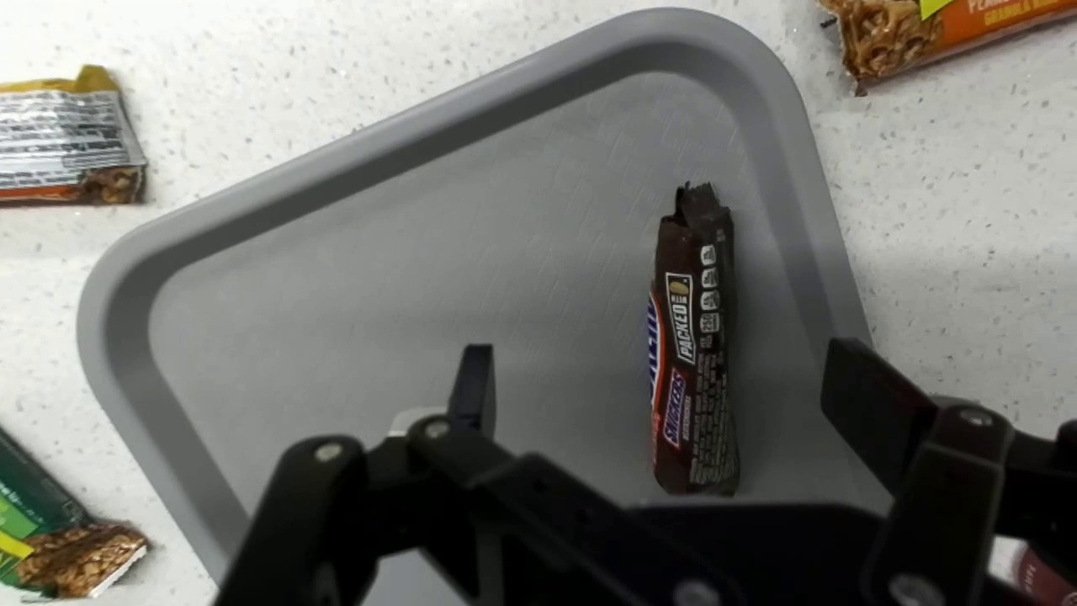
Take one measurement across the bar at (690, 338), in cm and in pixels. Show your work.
Actual size: about 3.3 cm
Opposite edges: (649, 340), (728, 338)
Apparent size = sqrt((728 - 649)^2 + (340 - 338)^2) = 79 px
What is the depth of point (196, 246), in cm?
24.6
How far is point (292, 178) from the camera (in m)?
0.23
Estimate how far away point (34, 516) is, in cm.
26.9
